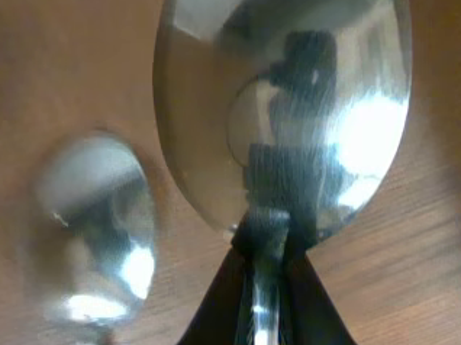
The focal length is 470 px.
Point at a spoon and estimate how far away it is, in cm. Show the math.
Position in the image: (90, 252)
Edges: (24, 250), (153, 245)
Size in pixels = sqrt((153 - 24)^2 + (250 - 245)^2) = 129 px
Physical size: about 4.8 cm
Distance = focal length * physical size / size in pixels = 470 * 4.8 / 129 = 17.5 cm
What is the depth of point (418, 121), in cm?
18.2
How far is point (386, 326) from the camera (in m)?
0.20
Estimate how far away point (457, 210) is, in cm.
18.9
